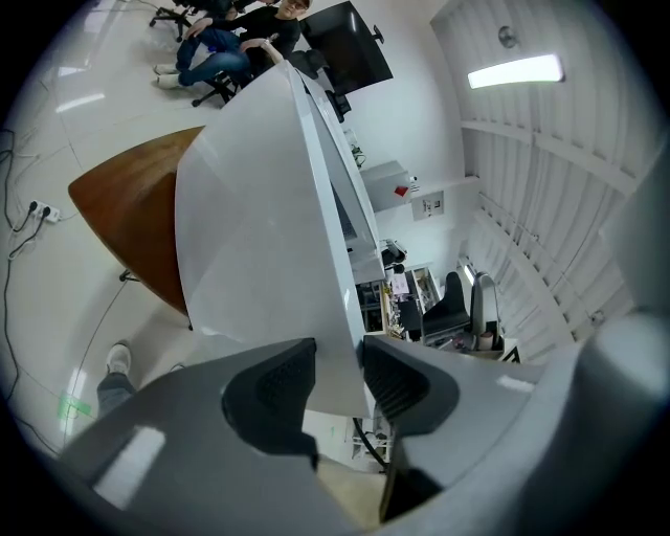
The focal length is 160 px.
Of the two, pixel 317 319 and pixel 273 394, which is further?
pixel 317 319

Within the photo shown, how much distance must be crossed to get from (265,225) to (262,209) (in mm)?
11

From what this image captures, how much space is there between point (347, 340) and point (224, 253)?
0.104 meters

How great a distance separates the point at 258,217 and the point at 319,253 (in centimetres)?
4.8

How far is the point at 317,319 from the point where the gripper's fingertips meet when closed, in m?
0.032

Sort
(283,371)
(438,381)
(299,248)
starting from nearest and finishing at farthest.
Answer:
(438,381) → (283,371) → (299,248)

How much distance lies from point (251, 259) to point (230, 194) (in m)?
0.051

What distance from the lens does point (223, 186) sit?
9.6cm

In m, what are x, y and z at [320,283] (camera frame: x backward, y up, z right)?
(-0.091, -0.011, -0.009)

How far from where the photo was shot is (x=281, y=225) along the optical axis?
0.299 ft

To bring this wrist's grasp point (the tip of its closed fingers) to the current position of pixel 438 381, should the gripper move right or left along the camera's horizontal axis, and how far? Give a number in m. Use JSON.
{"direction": "right", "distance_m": 0.029}

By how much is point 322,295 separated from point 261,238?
2.11 inches

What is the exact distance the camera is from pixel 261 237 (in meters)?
0.095

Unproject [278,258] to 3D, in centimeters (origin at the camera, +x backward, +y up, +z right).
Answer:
(-9.4, 0.4, -3.6)

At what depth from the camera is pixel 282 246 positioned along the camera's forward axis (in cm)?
9.3

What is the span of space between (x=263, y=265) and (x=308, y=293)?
35mm

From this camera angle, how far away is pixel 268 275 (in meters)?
0.096

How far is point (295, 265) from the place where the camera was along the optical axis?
3.65 inches

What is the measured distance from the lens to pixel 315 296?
0.093 m

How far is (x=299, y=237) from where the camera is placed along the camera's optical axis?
0.295ft

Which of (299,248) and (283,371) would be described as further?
(299,248)

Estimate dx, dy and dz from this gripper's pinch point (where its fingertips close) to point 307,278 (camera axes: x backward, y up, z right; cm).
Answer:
(1.8, 4.5, -2.6)

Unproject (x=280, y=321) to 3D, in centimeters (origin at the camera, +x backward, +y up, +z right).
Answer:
(-9.9, -3.8, -3.8)

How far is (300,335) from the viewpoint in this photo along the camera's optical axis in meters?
0.097

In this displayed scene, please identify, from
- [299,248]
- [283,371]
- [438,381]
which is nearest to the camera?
[438,381]

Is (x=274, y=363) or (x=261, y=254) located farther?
(x=261, y=254)
